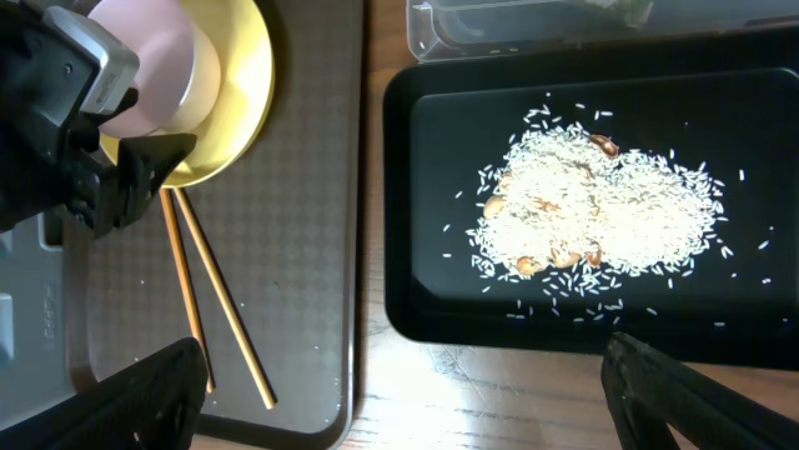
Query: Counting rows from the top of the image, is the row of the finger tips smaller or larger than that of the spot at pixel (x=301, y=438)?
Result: smaller
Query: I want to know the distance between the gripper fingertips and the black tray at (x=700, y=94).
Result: 28.2 centimeters
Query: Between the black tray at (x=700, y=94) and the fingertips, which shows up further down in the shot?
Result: the fingertips
